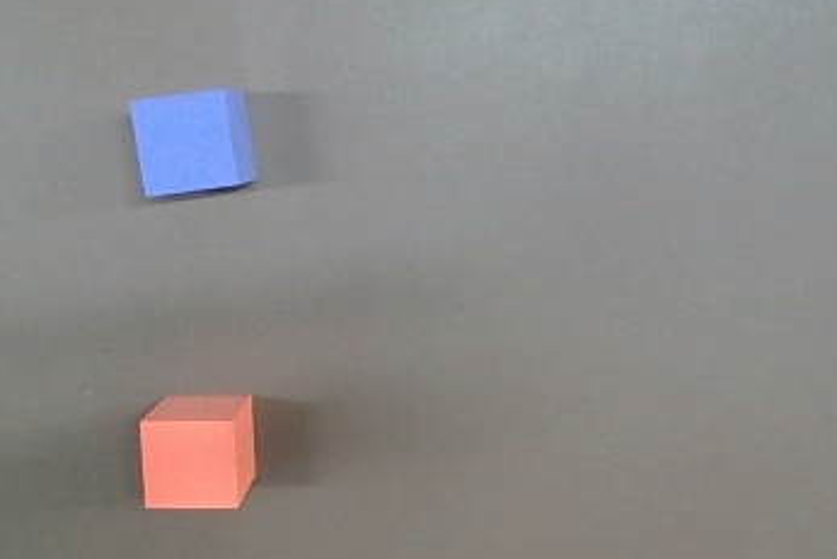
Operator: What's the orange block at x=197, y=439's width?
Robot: Approximately 7.1 cm.
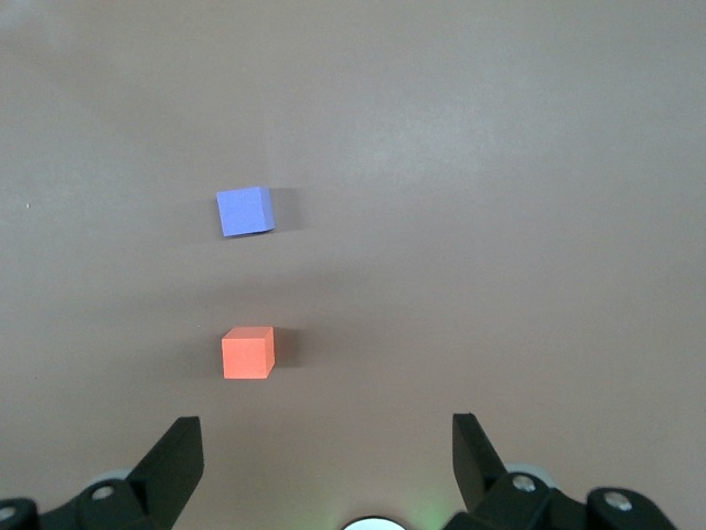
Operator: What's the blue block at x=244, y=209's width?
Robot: Approximately 7.1 cm.
